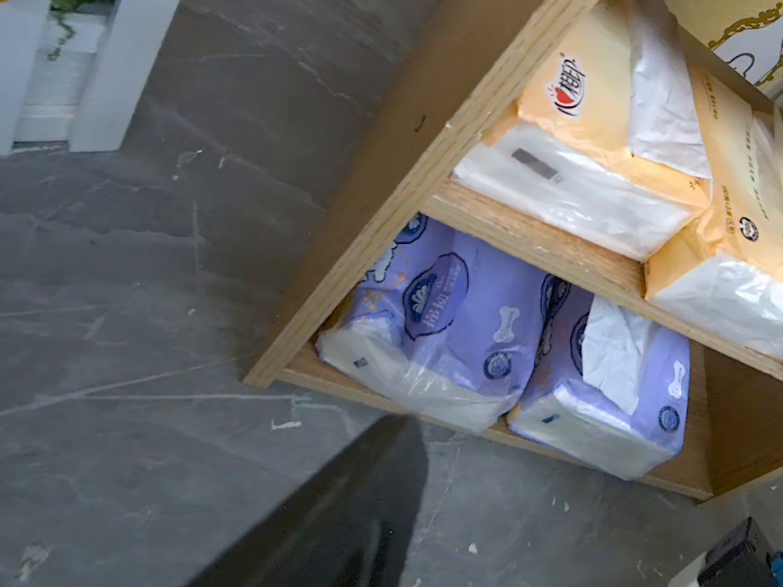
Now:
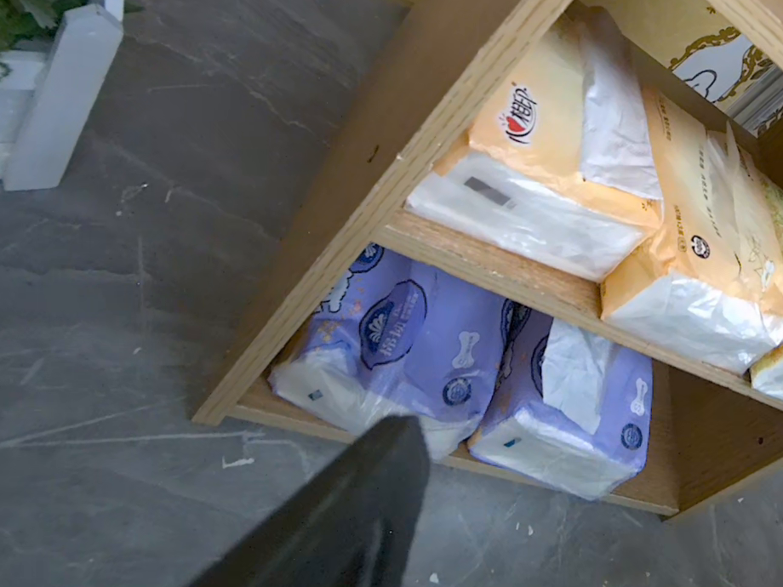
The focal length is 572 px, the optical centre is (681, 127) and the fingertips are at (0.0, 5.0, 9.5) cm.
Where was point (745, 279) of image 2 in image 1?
out of view
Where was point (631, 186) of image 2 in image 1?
[679, 164]
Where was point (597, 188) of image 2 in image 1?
[646, 164]
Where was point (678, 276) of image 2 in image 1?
[726, 258]
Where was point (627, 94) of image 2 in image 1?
[675, 69]
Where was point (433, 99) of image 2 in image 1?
[483, 66]
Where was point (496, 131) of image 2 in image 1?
[545, 102]
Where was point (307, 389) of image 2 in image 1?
[353, 356]
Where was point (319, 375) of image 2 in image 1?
[364, 343]
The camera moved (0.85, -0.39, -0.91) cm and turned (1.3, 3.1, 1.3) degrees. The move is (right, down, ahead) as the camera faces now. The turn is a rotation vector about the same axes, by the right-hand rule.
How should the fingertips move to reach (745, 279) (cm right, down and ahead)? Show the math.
Same point in image 1: out of view, so can't triangulate
Estimated depth ≈ 27.5 cm
Right of the camera ≈ 3.1 cm
Down from the camera ≈ 6.9 cm
From the fingertips = (right, down, depth) − fingertips = (3.1, 6.9, 27.5) − (0.0, 5.0, 9.5) = (3.1, 1.9, 18.0) cm
Is that point where the fingertips would close? no
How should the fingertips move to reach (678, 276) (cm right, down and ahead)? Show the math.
Same point in image 1: (726, 258)
Lens distortion: small
Corrected for the turn = (726, 258) rotated by (-1.3, -3.1, -1.3) degrees = (698, 271)
Parallax in x = 698 − 678 = 20 px
Pixels from centre = 698 − 681 = 17 px
Depth = (focal length × move right − pixels from centre × move ahead) / parallax = (572 × 0.85 − 17 × (-0.91)) / 20 = (486.2 − (-15.47)) / 20 = 501.67 / 20 = 25.1 cm
Right of the camera ≈ -0.1 cm
Down from the camera ≈ 6.1 cm
From the fingertips = (right, down, depth) − fingertips = (-0.1, 6.1, 25.1) − (0.0, 5.0, 9.5) = (-0.1, 1.1, 15.6) cm
Is that point where the fingertips would close? no
